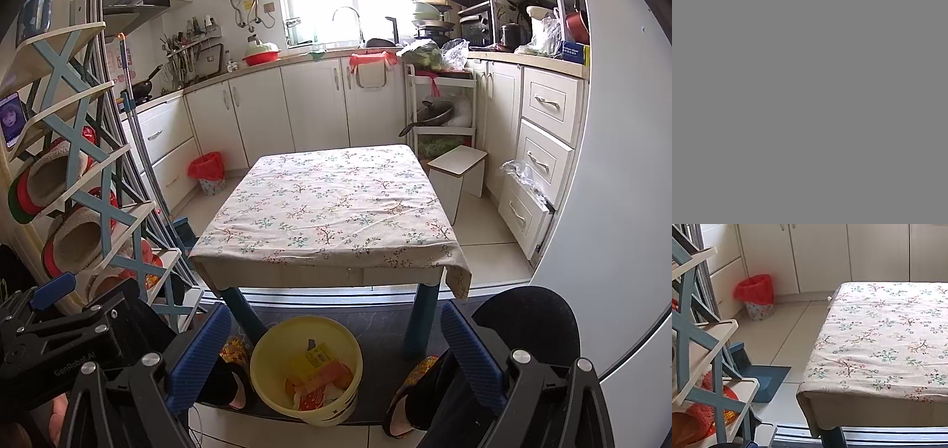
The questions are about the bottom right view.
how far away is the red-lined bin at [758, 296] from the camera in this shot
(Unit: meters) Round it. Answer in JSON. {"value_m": 1.7}
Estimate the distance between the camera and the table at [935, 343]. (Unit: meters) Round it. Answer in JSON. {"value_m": 0.5}
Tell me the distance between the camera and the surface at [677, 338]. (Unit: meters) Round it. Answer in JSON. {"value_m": 0.4}
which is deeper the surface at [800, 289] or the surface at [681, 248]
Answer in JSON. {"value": "surface at [800, 289]"}
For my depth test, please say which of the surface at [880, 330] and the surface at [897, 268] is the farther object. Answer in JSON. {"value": "surface at [897, 268]"}
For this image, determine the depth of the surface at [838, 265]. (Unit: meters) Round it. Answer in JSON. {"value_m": 1.7}
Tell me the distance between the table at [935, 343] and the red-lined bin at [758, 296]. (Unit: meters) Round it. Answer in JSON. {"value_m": 1.3}
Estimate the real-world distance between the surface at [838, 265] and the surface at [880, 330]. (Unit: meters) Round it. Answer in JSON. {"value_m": 1.2}
